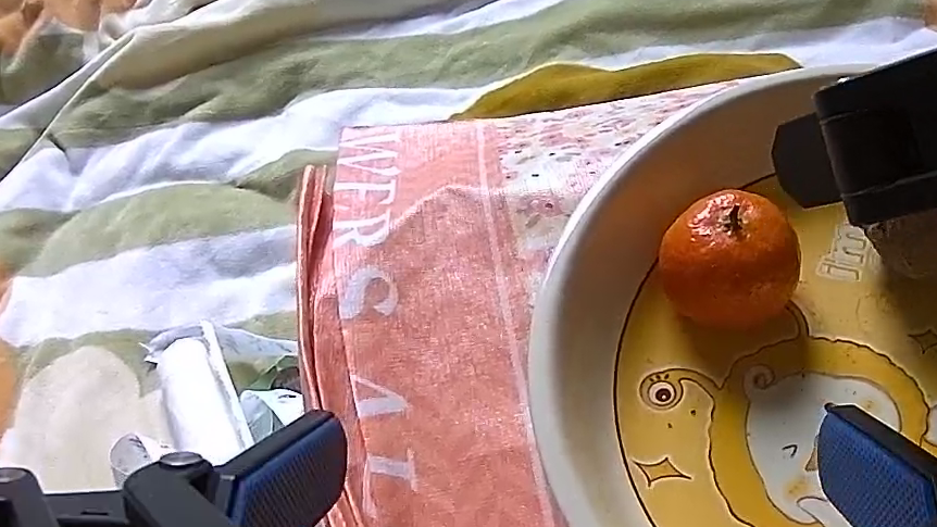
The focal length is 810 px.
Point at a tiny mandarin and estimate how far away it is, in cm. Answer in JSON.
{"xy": [729, 259], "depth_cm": 21.3}
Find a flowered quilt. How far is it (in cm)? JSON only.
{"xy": [40, 136], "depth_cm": 65.0}
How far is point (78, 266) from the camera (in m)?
0.550
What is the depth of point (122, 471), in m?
0.421
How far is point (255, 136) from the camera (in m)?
0.614
